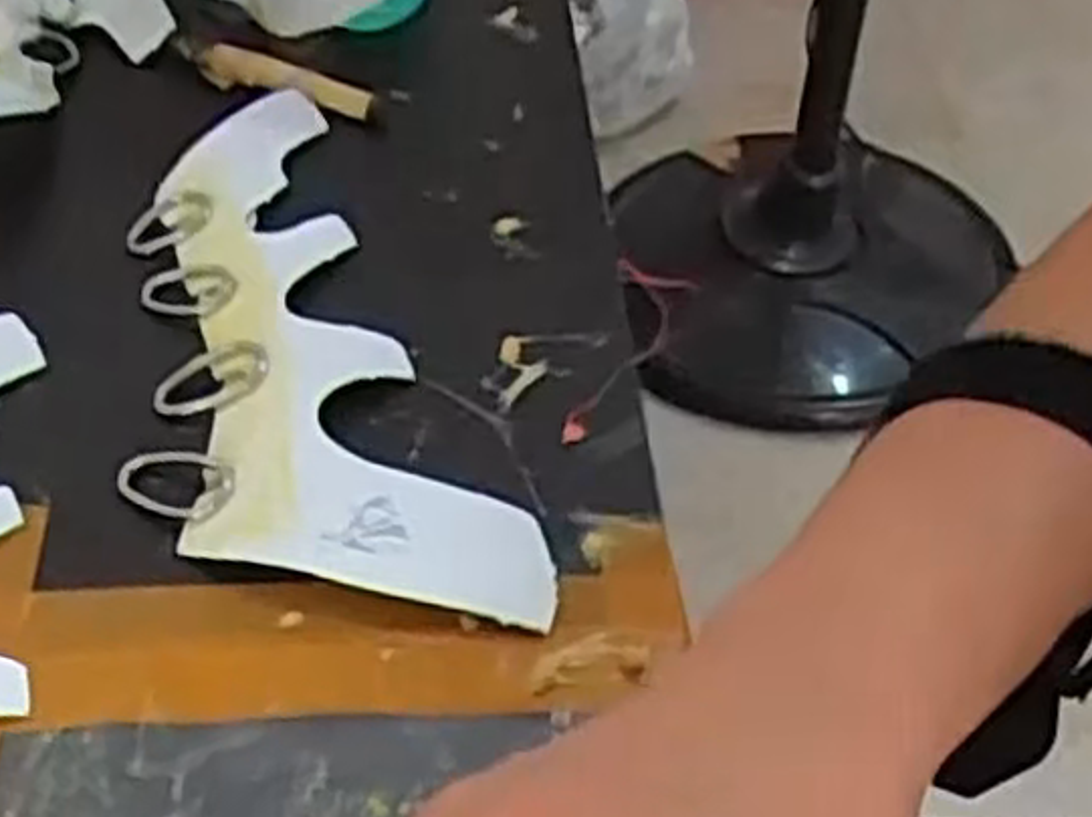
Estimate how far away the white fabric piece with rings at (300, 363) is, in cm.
40.5
